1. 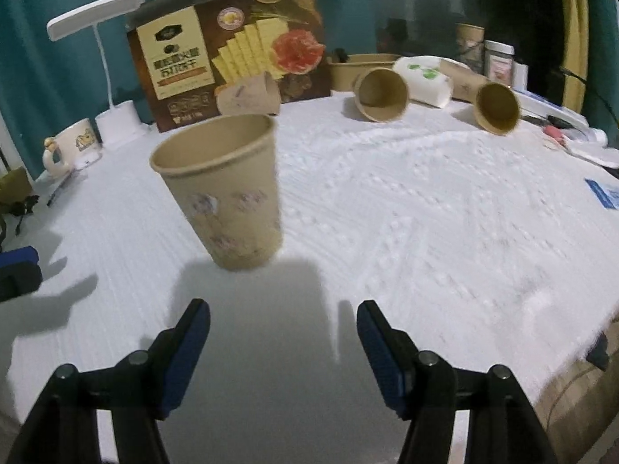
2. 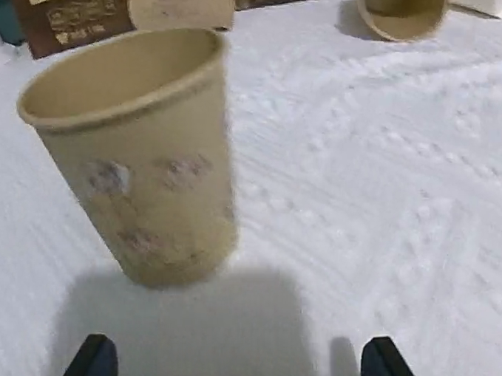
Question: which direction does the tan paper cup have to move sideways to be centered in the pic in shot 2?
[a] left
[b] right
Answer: b

